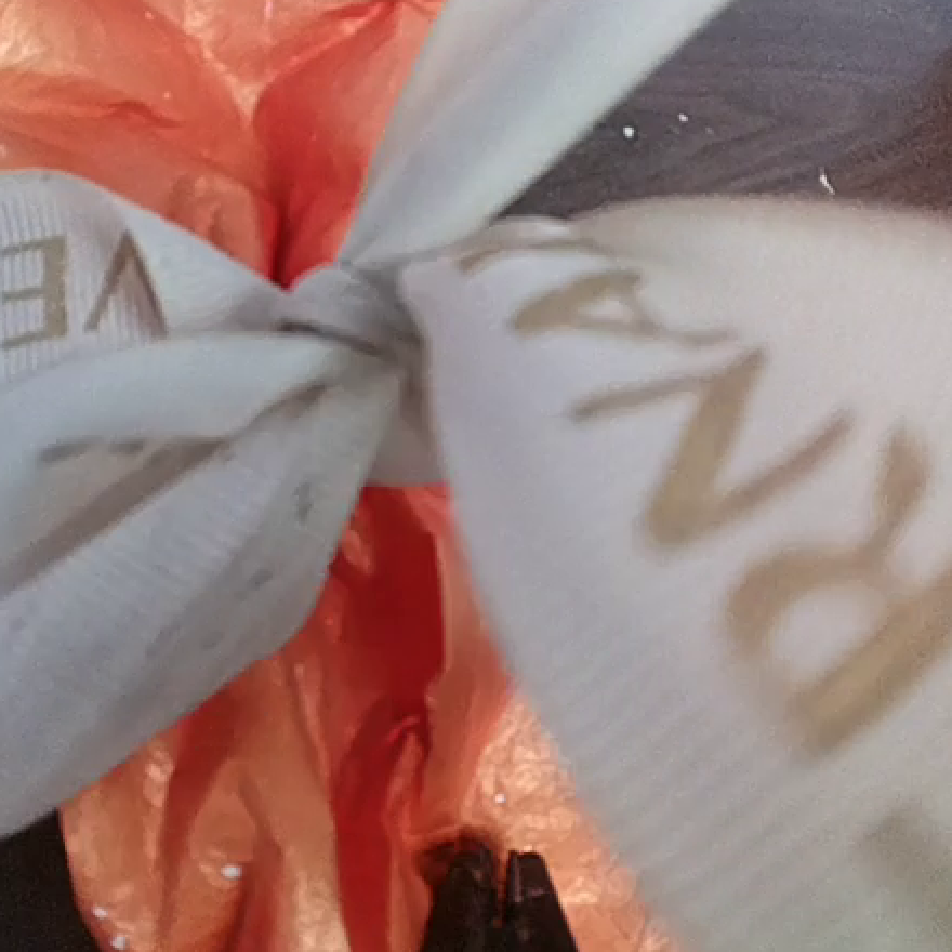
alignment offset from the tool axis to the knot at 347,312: 0.01 m to the left; 0.08 m up
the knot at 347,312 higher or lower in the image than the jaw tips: higher
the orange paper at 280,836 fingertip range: 0.03 m
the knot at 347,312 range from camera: 0.07 m
